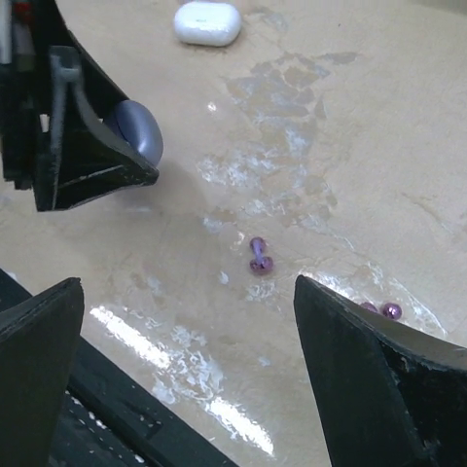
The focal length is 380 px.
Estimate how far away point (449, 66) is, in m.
0.310
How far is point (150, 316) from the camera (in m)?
0.317
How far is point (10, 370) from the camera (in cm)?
8.9
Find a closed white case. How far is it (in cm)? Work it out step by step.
Position in the image: (207, 21)
Edges: (174, 20), (241, 27)
Apparent span = √((241 − 174)² + (27 − 20)²) = 67 px
Real span ≈ 6.5 cm
Depth = focal length × real span ÷ apparent span = 380 × 6.5 ÷ 67 = 36.9 cm
